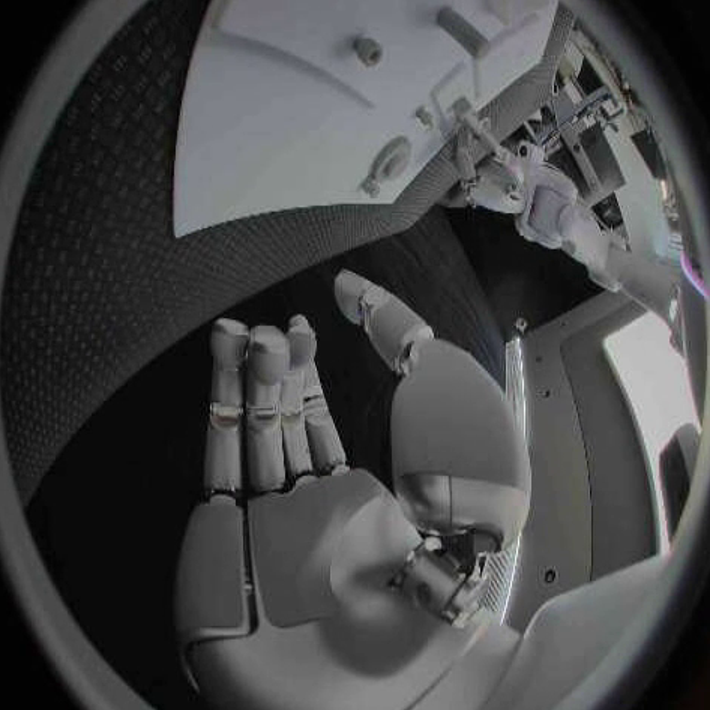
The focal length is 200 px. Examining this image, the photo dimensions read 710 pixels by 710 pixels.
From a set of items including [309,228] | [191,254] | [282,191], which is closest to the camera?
[191,254]

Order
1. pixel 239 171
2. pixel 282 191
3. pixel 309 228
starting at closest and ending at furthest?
1. pixel 239 171
2. pixel 282 191
3. pixel 309 228

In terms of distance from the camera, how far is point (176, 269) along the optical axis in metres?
0.125

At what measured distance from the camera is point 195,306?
0.184m

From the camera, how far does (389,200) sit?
361mm

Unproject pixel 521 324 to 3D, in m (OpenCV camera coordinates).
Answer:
(3.277, -0.473, 3.197)

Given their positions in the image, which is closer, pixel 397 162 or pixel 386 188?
pixel 397 162

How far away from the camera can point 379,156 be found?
0.658 feet

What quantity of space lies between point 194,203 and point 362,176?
0.201 meters

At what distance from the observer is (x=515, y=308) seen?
3.064 metres

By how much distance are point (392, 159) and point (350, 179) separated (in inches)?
2.24

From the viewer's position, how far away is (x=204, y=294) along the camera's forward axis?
0.183m

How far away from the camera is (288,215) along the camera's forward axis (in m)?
0.197

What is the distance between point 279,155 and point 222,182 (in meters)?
0.046

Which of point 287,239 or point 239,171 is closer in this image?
point 239,171

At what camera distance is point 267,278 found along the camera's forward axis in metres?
0.277

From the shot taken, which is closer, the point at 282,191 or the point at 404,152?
the point at 282,191

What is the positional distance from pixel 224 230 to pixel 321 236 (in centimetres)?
18.4

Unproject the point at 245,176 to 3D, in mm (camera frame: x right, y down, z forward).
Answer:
(-79, -104, 113)

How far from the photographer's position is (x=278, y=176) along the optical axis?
136 mm

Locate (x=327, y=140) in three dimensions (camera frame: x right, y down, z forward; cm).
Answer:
(-2.2, -14.8, 13.6)

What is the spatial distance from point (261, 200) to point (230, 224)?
1.27 inches

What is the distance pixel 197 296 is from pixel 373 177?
0.797ft
